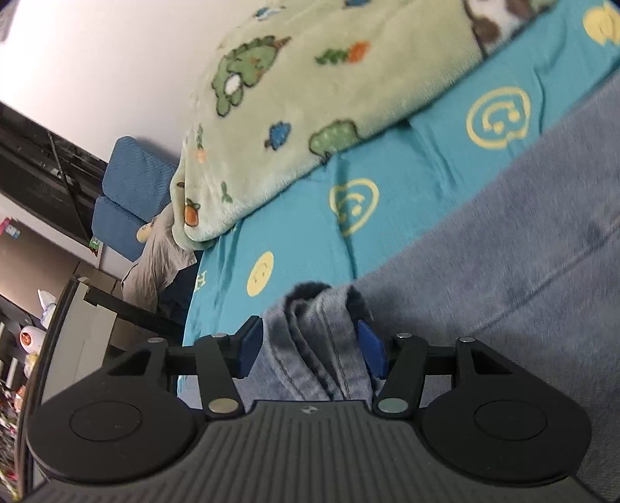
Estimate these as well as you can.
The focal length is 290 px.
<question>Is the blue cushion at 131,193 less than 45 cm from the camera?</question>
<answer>No.</answer>
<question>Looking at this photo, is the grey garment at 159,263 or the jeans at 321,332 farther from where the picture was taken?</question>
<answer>The grey garment.</answer>
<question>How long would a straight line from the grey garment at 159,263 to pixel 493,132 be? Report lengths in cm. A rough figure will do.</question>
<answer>93 cm.</answer>
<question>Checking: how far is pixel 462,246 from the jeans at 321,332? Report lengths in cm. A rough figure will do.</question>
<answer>8 cm.</answer>
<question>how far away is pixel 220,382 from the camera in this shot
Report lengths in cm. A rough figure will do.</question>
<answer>7 cm.</answer>
